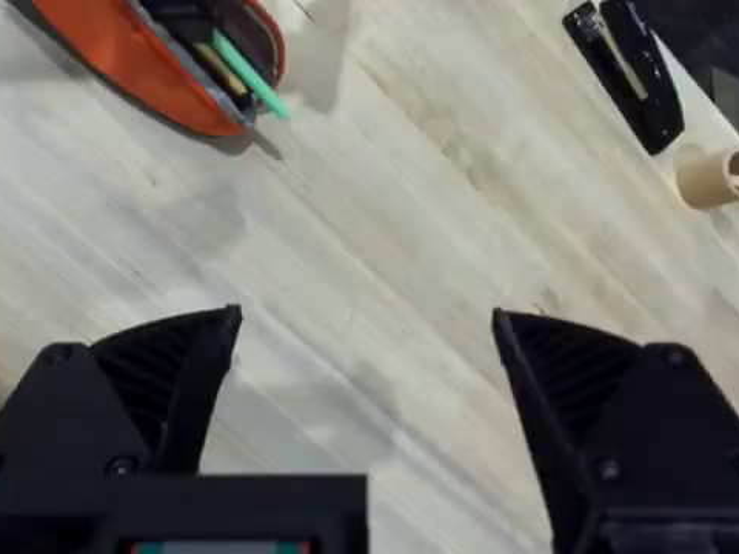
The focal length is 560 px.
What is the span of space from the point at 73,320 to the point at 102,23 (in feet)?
0.727

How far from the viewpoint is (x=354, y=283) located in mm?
508

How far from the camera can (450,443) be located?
20.71 inches

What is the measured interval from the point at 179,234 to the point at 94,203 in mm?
68

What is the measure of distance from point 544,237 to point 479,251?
0.078 metres

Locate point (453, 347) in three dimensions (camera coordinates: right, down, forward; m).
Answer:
(0.079, 0.066, 0.536)

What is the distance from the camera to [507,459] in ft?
1.787

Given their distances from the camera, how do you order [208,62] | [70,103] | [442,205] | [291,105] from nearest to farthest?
[208,62]
[70,103]
[291,105]
[442,205]

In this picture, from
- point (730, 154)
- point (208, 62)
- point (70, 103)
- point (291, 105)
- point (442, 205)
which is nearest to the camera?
point (208, 62)

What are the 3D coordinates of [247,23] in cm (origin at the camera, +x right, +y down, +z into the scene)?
(-9.3, -19.2, 42.0)

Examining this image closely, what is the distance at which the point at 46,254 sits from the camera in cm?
42.5

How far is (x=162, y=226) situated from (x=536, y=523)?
443 millimetres

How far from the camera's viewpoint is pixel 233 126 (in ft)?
1.466

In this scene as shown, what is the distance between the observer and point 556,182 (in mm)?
594

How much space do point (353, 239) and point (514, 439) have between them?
25.0 centimetres

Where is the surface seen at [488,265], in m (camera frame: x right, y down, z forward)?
(0.117, -0.012, 0.557)

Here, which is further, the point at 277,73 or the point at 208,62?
the point at 277,73

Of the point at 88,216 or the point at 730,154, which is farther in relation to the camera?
the point at 730,154

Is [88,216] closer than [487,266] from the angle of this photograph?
Yes

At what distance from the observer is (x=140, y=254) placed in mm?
448

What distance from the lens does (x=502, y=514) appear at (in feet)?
1.765

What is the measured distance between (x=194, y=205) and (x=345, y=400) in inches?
8.34

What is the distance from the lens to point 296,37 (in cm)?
50.9
